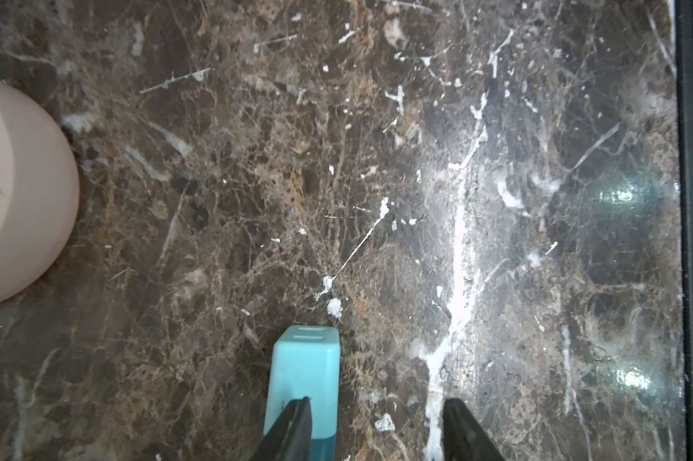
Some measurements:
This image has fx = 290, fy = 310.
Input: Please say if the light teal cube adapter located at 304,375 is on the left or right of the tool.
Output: Left.
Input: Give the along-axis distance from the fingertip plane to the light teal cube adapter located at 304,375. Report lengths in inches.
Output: 0.5 inches.
